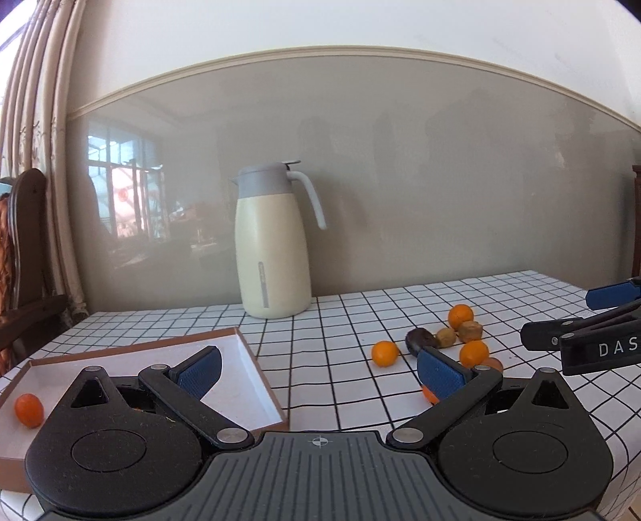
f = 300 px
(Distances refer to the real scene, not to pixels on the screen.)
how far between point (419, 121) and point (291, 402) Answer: 24.7in.
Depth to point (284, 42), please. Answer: 21.6in.
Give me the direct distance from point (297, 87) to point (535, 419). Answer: 27.3in.
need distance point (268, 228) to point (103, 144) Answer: 21.1in.
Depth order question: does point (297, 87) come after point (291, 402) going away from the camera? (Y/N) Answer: Y.
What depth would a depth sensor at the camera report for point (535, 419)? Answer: 2.2in.
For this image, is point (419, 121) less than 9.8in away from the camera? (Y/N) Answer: N.
